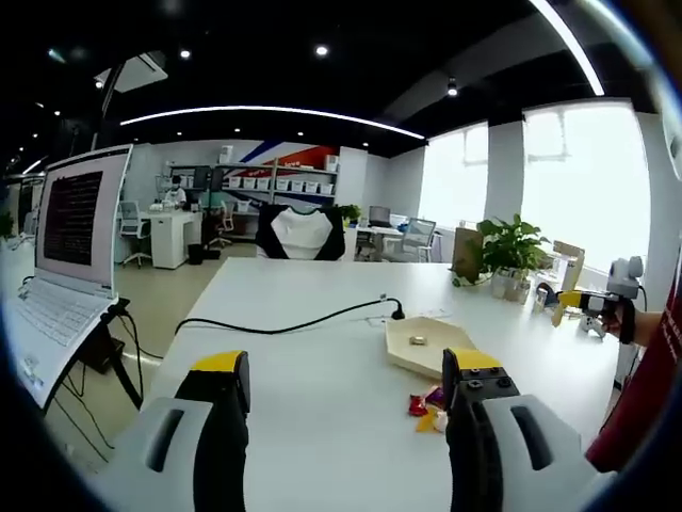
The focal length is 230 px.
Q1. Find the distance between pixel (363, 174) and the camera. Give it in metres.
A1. 5.012 m.

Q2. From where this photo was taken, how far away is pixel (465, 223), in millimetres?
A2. 2989 mm.

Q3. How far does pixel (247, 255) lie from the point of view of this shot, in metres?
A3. 3.602 m.

